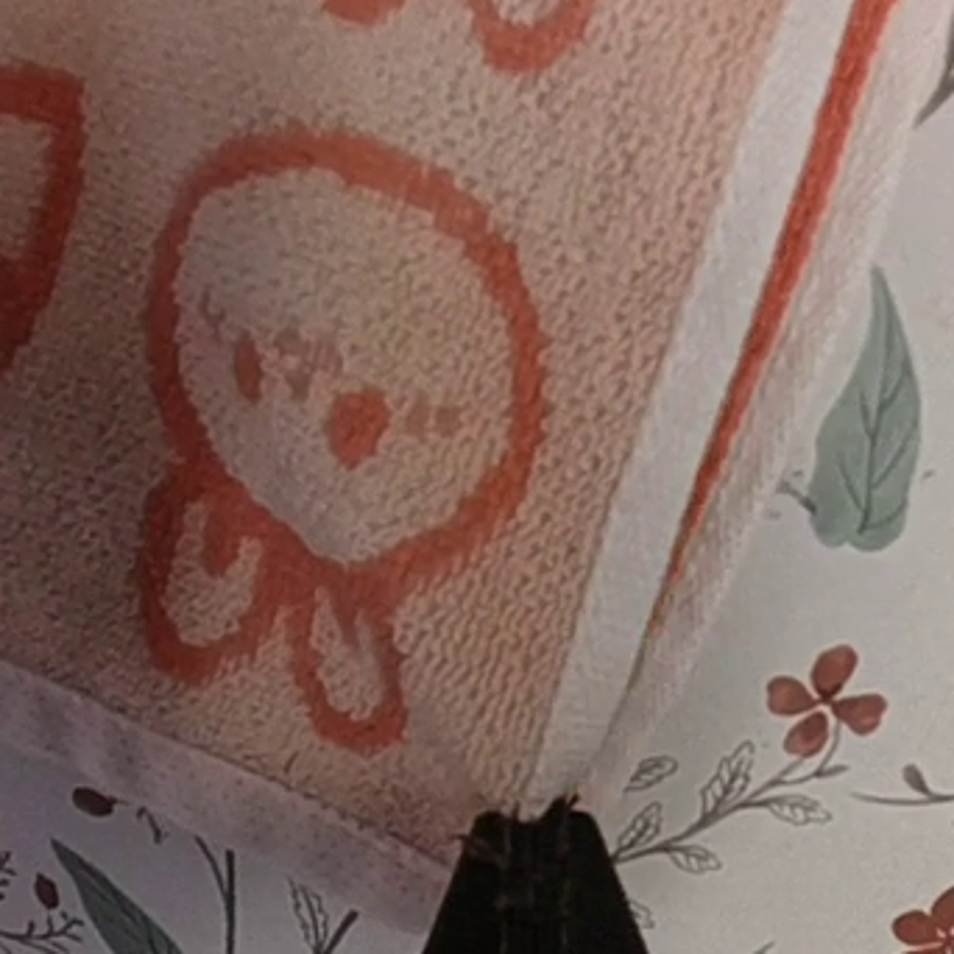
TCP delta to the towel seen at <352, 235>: left by 2 cm / up by 6 cm / forward by 4 cm
